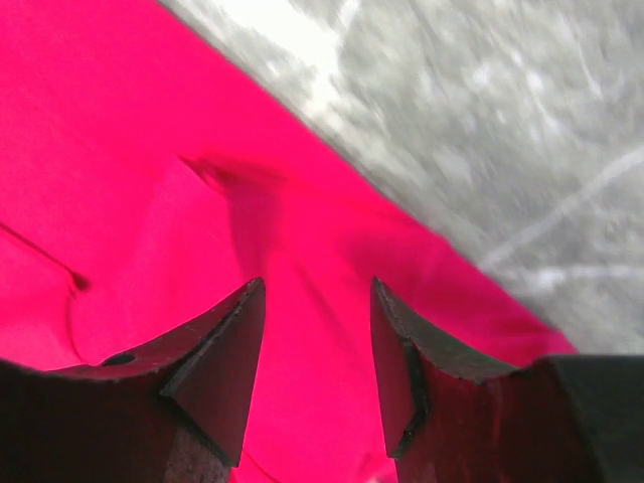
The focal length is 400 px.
the surface at 327,445 depth (from camera)	23.8 centimetres.
depth reading for the surface at 222,249	19.9 centimetres.
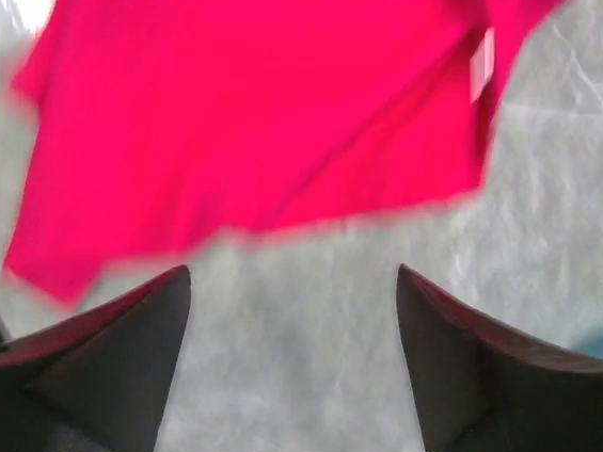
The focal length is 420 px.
the surface at 168,182 depth (from camera)	22.0 centimetres.
depth reading for the surface at 433,53	22.4 centimetres.
